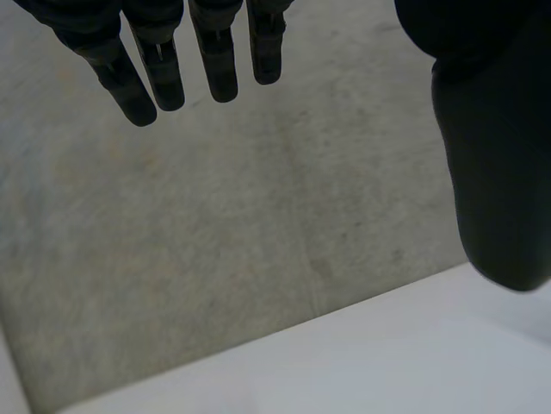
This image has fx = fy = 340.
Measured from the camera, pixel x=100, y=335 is 62.3 centimeters away.
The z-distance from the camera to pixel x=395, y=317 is 64.5 centimeters.
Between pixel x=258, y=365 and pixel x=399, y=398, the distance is 24.3 centimeters.
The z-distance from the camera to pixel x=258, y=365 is 60.0 centimeters.
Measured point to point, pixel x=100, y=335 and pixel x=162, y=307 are 11.9 centimeters apart.
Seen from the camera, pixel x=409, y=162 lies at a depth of 75.5 centimeters.
